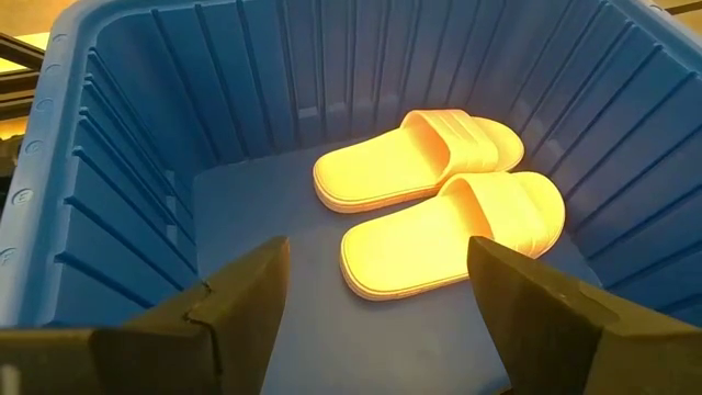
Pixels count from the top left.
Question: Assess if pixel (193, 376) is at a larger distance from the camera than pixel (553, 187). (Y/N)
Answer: N

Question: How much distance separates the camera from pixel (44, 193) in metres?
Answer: 0.174 m

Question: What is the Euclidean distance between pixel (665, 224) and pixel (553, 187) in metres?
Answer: 0.107 m

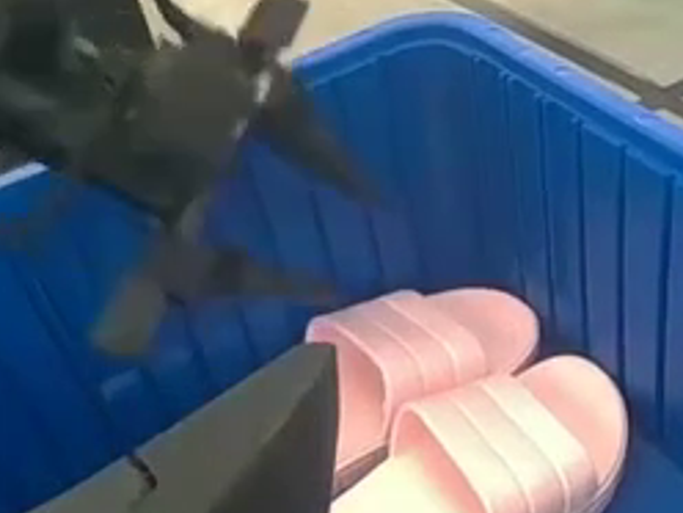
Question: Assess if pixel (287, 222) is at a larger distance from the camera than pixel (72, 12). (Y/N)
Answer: Y

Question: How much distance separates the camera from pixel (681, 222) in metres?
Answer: 0.394 m

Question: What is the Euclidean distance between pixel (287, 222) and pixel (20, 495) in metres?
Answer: 0.229 m

